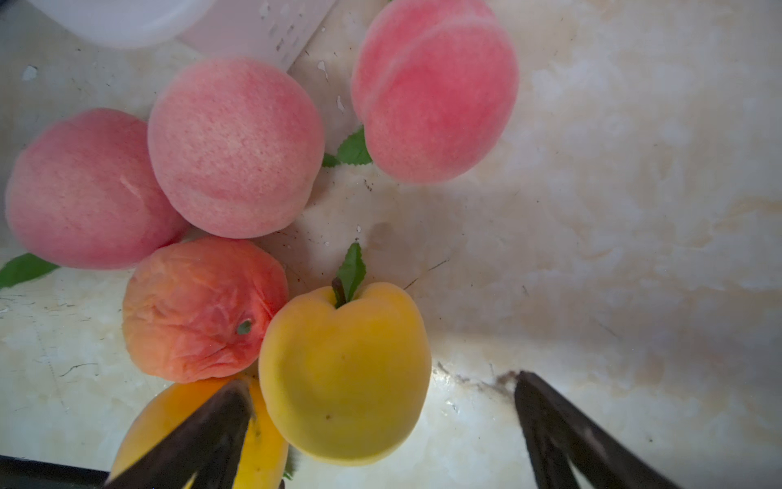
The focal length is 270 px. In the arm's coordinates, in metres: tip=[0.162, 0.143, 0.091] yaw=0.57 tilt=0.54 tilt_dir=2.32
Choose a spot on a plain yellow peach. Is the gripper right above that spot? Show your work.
Plain yellow peach: pixel (344, 371)
Spot straight below the gripper: (387, 373)
Gap right in the picture ≈ -0.017 m
Gap up in the picture ≈ 0.001 m
Picture right, in the arm's axes = (cos(yaw), sin(yaw)) = (cos(0.57), sin(0.57)) = (0.842, 0.540)
Picture up, in the arm's axes = (-sin(yaw), cos(yaw)) = (-0.540, 0.842)
Move = gap right × picture right + gap up × picture up = -0.017 × (0.842, 0.540) + 0.001 × (-0.540, 0.842) = (-0.015, -0.008) m
Goal = tip + move = (0.162, 0.143) + (-0.015, -0.008) = (0.147, 0.135) m
Length of the move = √((-0.015)² + (-0.008)²) = 0.017 m
Lined up (within 0.02 m)? 0.017 < 0.02, so yes
